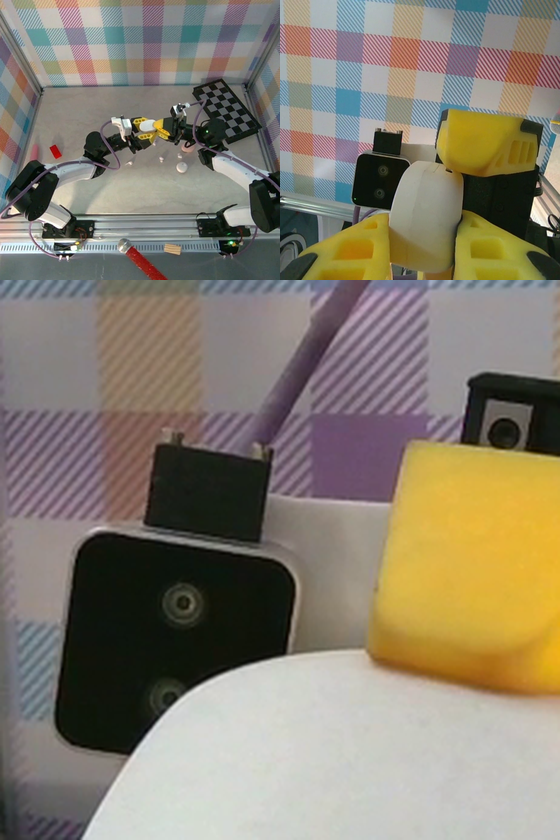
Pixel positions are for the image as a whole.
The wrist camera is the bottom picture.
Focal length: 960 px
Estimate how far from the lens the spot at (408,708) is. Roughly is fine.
84 mm

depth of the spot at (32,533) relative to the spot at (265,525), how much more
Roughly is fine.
623 mm

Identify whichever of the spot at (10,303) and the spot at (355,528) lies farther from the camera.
the spot at (10,303)

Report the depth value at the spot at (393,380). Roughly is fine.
682 mm

